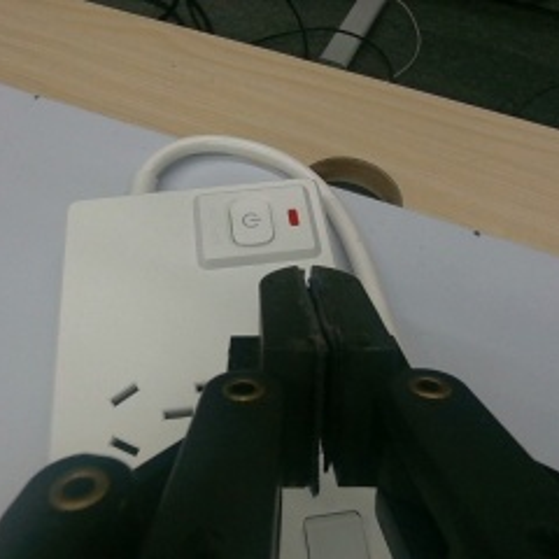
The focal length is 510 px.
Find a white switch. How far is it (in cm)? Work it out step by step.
Location: (252, 227)
Edges: (231, 222), (271, 222)
Apparent size = 271 − 231 = 40 px
Physical size ≈ 1.3 cm
Depth = focal length × physical size ÷ apparent size = 510 × 1.3 ÷ 40 = 16.6 cm
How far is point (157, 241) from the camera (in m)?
0.162
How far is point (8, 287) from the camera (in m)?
0.182
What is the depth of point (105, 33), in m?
0.287
